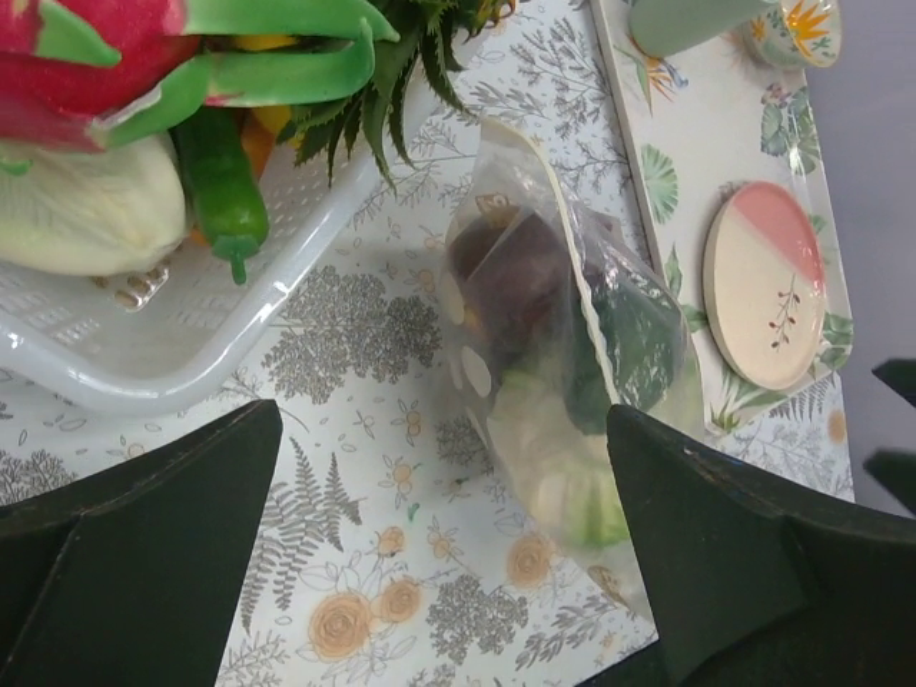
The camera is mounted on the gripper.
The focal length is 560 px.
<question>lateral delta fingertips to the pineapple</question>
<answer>Left by 0.8 centimeters</answer>
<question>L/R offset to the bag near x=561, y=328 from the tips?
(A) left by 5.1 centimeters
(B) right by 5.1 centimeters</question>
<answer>B</answer>
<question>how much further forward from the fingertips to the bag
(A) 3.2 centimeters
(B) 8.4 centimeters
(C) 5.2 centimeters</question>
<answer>B</answer>
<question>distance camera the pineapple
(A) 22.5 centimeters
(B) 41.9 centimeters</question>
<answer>A</answer>
